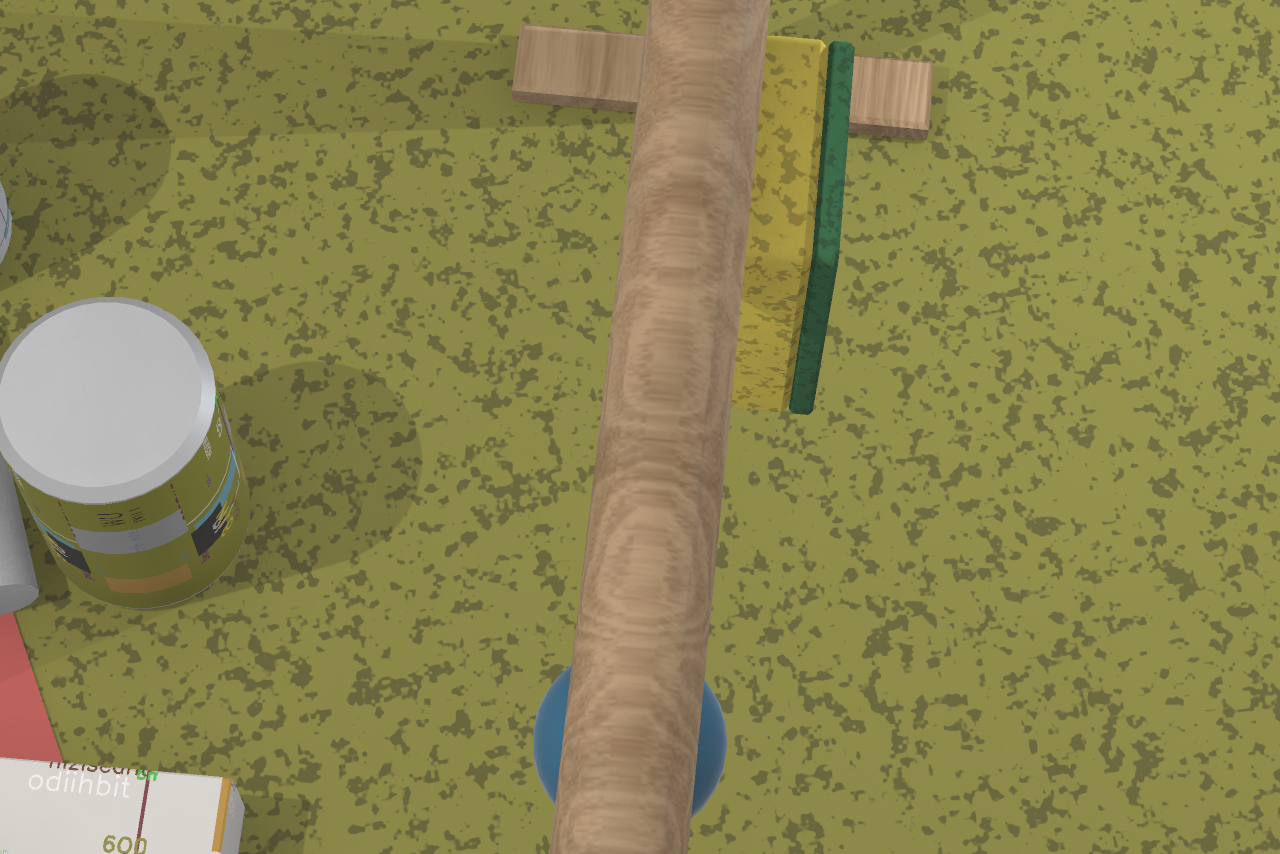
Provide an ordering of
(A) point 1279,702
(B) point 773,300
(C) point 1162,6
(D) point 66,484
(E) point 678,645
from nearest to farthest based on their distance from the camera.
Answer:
(E) point 678,645
(B) point 773,300
(D) point 66,484
(A) point 1279,702
(C) point 1162,6

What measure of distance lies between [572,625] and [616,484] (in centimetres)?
42.8

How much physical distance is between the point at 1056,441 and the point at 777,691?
14.2 cm

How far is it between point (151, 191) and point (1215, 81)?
1.353 ft

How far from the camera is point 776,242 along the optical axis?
641 millimetres

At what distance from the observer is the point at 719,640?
1.016 metres

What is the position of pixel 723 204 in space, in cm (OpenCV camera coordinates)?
(1.8, -4.8, 62.0)

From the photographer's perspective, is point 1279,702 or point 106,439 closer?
point 106,439

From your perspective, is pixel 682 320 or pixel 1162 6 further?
pixel 1162 6

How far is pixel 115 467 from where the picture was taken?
3.019 feet

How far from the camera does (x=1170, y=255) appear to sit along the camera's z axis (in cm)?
107.8

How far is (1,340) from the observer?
1058mm

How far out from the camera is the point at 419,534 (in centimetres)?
103.0

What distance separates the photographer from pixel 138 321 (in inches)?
37.03

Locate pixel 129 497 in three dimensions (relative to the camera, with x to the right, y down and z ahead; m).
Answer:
(-0.165, 0.023, 0.920)

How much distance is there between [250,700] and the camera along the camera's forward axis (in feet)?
3.296

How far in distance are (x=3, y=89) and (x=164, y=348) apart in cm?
21.3
